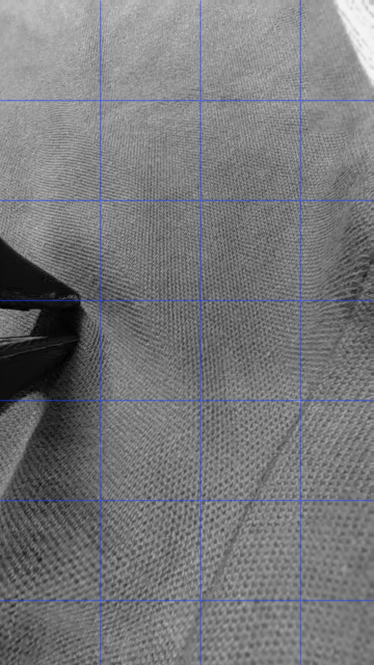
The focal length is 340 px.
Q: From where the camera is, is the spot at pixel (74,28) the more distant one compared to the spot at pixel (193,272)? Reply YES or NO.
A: YES.
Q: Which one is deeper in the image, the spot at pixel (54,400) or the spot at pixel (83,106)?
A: spot at pixel (83,106)
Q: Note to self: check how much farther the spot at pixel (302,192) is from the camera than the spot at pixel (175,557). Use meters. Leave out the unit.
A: 0.030
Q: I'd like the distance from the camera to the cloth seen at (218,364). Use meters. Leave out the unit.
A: 0.085
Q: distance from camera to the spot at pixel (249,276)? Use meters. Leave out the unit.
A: 0.094
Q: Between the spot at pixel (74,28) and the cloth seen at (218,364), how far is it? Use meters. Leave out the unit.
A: 0.187
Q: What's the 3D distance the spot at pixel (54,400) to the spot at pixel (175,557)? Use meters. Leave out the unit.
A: 0.046
